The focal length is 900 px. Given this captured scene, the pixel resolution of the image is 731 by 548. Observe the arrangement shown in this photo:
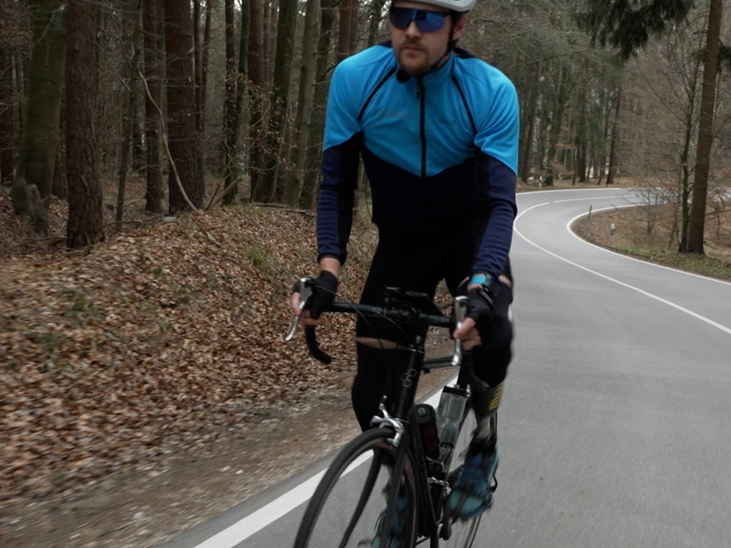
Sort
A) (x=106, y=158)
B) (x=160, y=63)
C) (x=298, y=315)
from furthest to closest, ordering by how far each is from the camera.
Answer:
(x=106, y=158)
(x=160, y=63)
(x=298, y=315)

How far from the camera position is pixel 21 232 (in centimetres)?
1495

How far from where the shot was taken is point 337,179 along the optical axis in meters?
3.48

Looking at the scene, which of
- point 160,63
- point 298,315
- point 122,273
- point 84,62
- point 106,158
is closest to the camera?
point 298,315

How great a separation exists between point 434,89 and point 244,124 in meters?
14.6

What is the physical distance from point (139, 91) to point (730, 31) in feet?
86.2

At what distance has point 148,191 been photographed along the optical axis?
68.6 ft

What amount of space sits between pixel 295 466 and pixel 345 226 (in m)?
2.69

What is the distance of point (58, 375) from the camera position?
7.53 metres

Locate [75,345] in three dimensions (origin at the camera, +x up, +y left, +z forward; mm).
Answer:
(-641, 2600, 8101)

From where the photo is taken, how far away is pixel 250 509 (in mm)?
4805

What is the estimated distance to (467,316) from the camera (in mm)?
2901

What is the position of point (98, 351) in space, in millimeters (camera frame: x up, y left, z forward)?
(-706, 2438, 8222)

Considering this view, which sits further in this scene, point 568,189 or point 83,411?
point 568,189

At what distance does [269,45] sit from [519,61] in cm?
879

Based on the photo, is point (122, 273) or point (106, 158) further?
point (106, 158)

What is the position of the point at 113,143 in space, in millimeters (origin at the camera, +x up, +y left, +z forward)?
(3525, 6834, 24693)

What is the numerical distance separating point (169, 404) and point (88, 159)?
563cm

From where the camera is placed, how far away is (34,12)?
48.5 feet

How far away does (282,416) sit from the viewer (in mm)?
7503

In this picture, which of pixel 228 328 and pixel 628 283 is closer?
pixel 228 328

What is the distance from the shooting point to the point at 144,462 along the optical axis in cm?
621

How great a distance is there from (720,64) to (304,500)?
2718 centimetres
